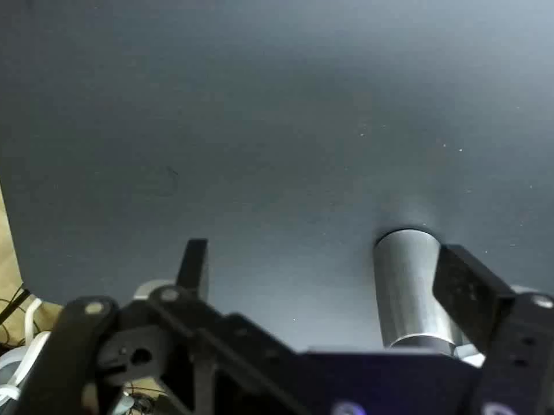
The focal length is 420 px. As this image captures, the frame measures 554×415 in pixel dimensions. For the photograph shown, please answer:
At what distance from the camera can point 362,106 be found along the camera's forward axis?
21.16 inches

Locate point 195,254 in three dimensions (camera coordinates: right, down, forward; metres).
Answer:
(-0.028, 0.016, 0.142)

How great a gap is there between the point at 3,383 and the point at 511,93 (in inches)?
72.34

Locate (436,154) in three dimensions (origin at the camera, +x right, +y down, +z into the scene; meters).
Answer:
(0.201, -0.067, 0.555)

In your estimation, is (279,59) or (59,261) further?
(59,261)

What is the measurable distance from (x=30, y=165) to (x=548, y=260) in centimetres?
78.8

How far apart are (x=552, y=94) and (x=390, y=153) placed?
181 mm

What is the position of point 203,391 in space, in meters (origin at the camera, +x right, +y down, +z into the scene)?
(-0.017, 0.042, 0.096)

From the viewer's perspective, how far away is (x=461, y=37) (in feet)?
1.589

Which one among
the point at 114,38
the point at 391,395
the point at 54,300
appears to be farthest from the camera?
the point at 54,300

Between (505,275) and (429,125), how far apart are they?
259mm

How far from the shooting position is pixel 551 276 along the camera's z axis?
2.029 feet

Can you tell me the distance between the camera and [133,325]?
0.108 meters

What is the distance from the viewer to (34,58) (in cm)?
57.3

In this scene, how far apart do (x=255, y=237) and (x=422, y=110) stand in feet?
0.985

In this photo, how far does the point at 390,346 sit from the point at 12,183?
64.8 centimetres

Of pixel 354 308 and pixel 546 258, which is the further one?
pixel 354 308

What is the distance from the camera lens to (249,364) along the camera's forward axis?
0.267 ft

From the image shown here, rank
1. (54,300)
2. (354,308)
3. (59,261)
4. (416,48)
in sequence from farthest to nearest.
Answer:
(54,300) → (59,261) → (354,308) → (416,48)

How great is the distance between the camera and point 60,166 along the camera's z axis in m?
0.660

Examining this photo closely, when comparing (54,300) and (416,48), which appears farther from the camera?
(54,300)

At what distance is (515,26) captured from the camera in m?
0.472

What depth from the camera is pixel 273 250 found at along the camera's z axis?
0.674 m
